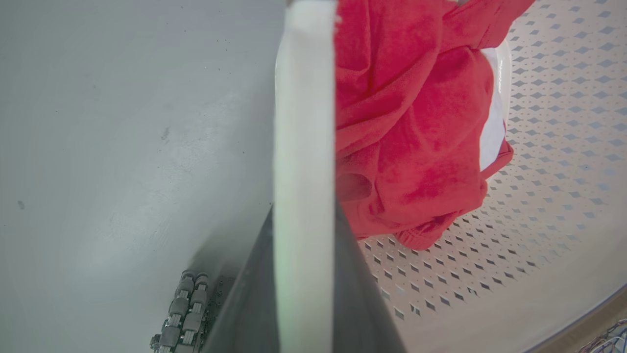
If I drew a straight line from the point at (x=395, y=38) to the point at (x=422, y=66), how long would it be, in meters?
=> 0.022
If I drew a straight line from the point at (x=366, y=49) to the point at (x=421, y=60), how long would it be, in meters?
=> 0.033
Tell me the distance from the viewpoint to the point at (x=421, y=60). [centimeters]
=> 13.4
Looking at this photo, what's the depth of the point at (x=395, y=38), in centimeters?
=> 13.0
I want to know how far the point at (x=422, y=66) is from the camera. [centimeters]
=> 13.3
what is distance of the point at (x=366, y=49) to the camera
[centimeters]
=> 13.1
